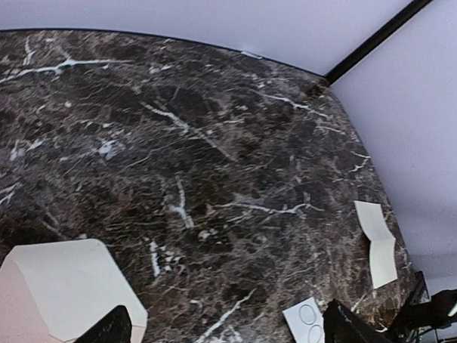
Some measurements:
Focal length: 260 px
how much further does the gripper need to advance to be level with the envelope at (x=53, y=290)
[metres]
about 0.077 m
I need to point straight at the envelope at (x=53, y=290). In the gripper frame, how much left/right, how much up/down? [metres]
left 0.167 m; down 0.090 m
